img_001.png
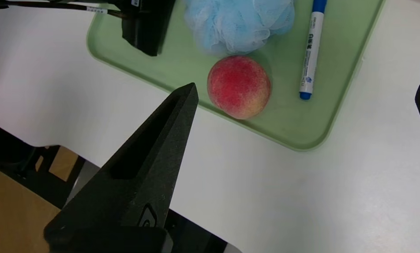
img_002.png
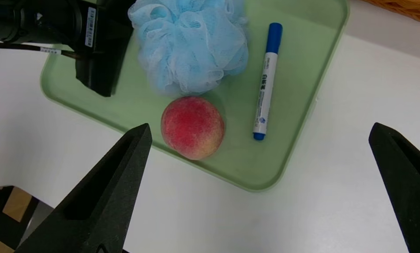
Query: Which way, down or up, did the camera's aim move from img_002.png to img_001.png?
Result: down
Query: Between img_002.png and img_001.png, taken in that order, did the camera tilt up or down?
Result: down
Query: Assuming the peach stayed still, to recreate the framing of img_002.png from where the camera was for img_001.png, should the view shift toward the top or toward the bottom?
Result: toward the top
